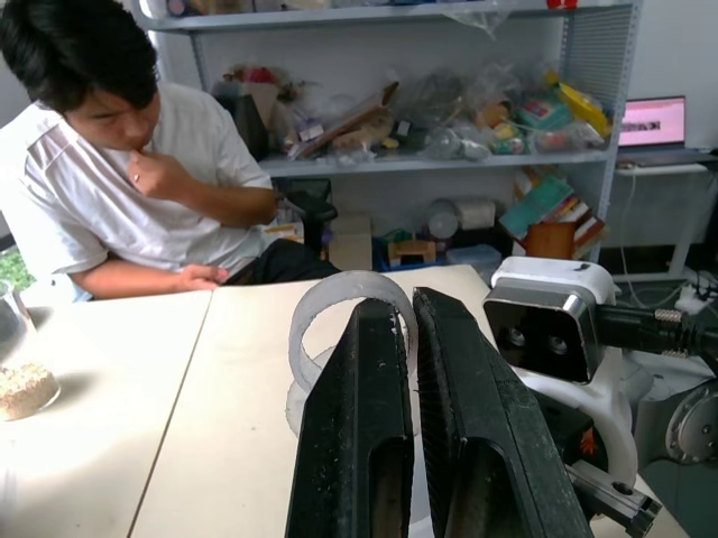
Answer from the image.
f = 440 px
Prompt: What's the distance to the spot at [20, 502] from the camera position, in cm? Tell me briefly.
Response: In this image, the depth of the spot at [20, 502] is roughly 33.2 centimeters.

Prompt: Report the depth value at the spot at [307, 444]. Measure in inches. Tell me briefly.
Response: The camera is separated from the spot at [307, 444] by 2.5 inches.

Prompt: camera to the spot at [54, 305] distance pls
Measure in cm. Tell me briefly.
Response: The spot at [54, 305] appears at a camera distance of 61.9 centimeters.

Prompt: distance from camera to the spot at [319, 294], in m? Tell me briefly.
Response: From the lens, the spot at [319, 294] is about 0.098 meters away.

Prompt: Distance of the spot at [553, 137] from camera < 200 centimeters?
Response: yes

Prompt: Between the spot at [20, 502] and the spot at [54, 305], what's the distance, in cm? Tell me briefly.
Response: Measured in 3D, the distance from the spot at [20, 502] to the spot at [54, 305] is 36.1 centimeters.

